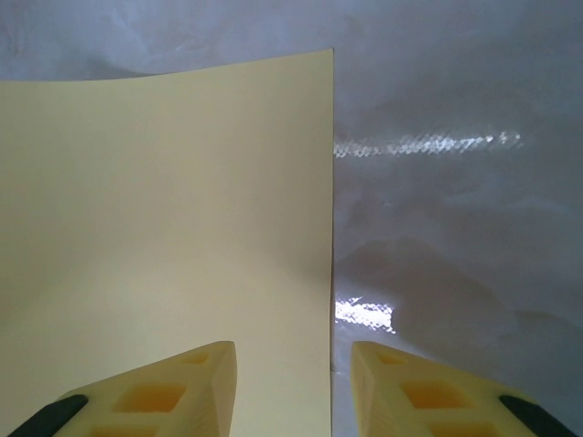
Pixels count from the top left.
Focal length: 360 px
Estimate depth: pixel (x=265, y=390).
13.7cm

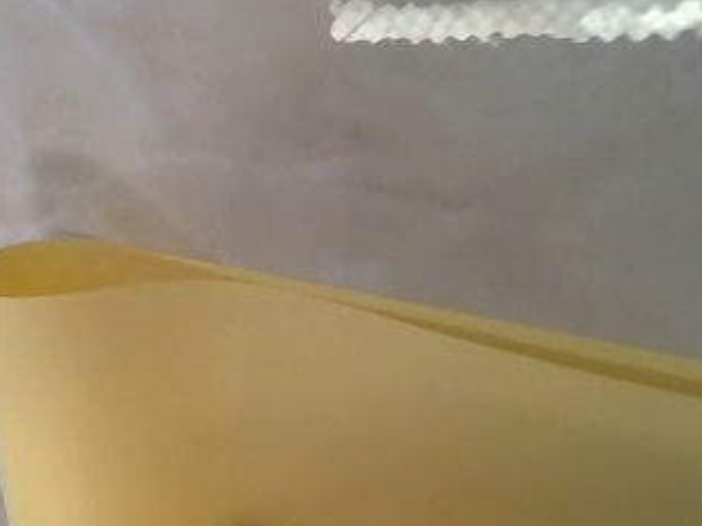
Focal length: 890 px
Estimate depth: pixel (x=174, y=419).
9.0cm

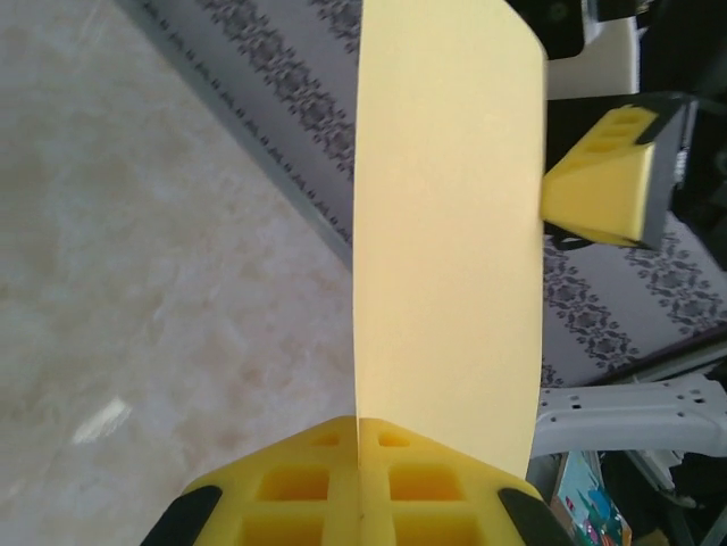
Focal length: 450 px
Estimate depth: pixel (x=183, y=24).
69.9cm

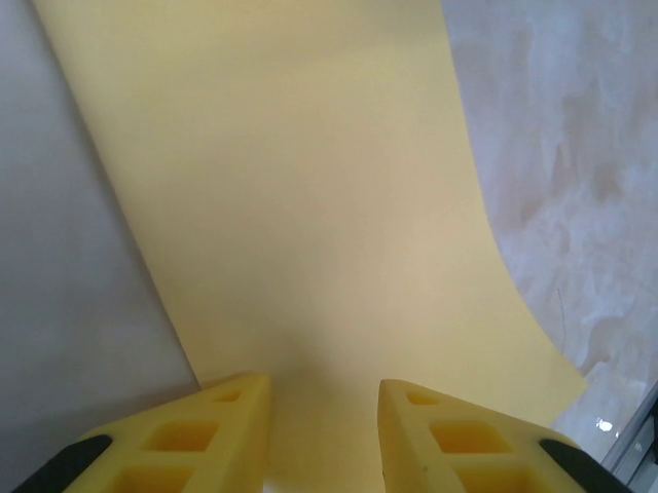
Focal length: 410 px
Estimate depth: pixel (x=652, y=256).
22.2cm

